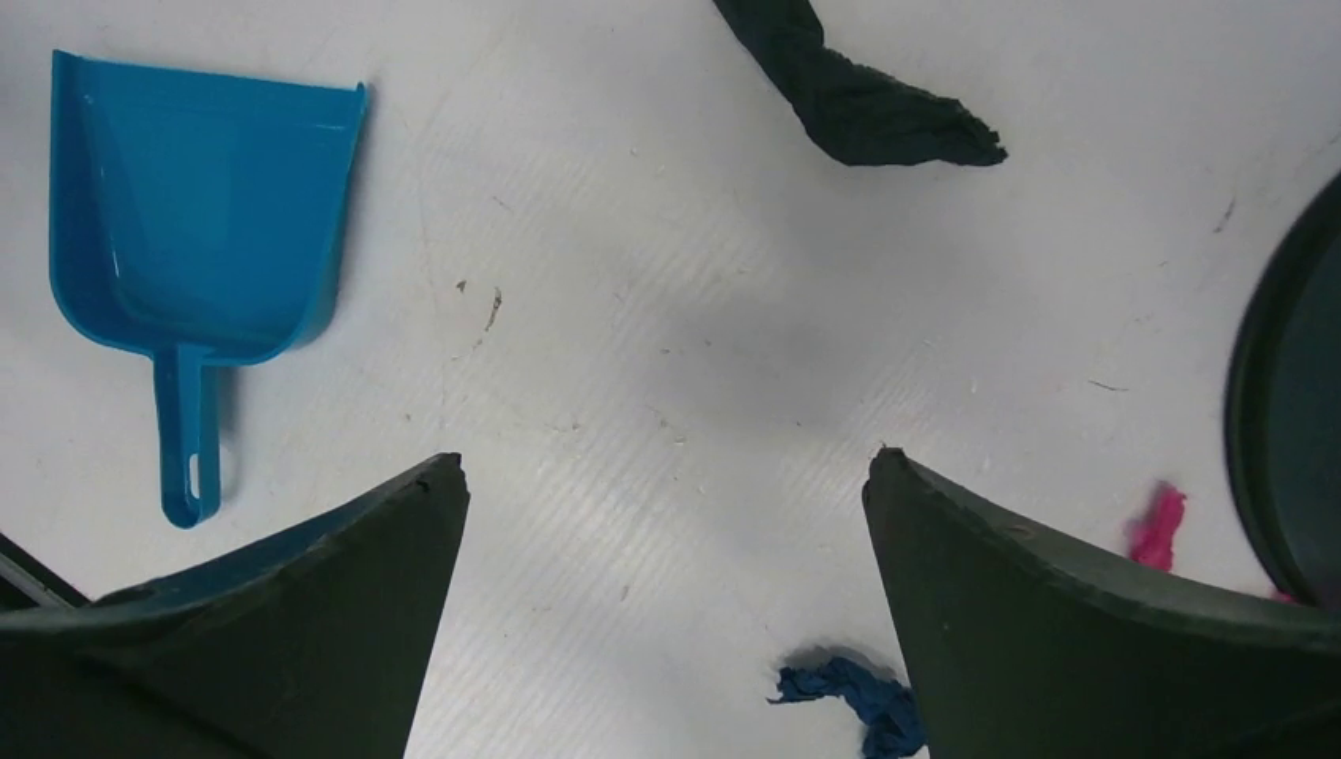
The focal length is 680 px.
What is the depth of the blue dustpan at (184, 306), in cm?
27.7
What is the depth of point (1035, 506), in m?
0.254
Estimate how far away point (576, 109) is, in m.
0.257
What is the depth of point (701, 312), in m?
0.262
